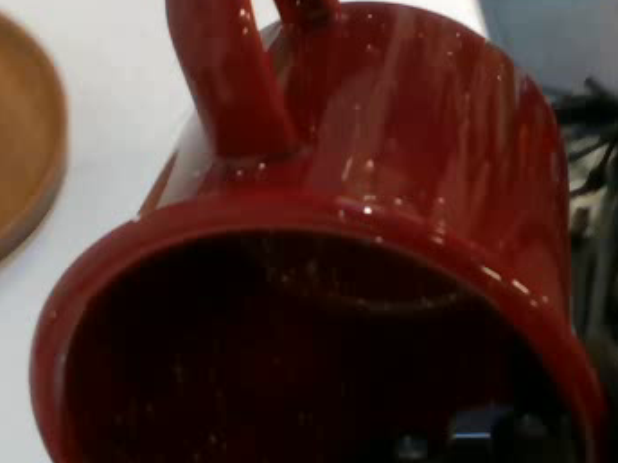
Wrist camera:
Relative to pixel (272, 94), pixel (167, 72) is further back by 33 centimeters.
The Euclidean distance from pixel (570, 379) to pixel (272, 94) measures 6 centimeters.
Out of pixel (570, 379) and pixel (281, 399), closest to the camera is pixel (570, 379).
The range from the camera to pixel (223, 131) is 15 centimeters.
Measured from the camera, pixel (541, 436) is 13 centimeters away.
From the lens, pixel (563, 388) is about 15 centimeters away.
